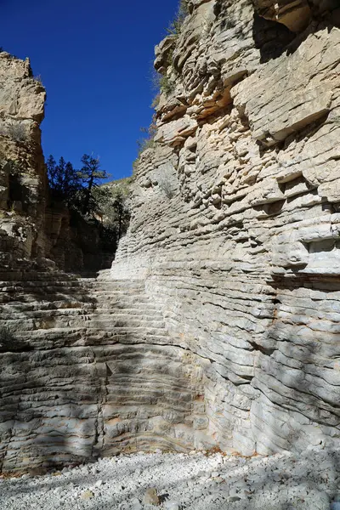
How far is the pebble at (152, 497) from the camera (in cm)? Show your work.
Opposite edges: (151, 487), (151, 505)
Physical size ≈ 17.6 cm
Size in pixels = 505 - 487 = 18 px
Focal length ≈ 300 px
Distance = focal length · physical size / size in pixels = 300 · 17.6 / 18 = 293.3 cm
